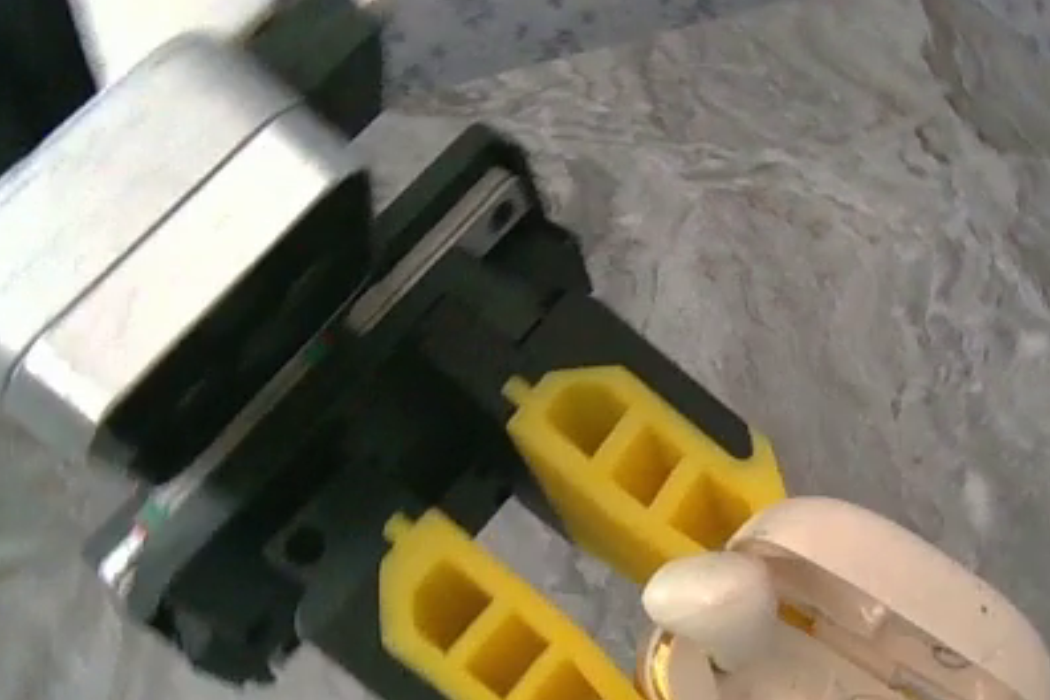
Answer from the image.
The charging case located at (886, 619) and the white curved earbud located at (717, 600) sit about 3 cm from each other.
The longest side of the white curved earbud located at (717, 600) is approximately 2 cm.
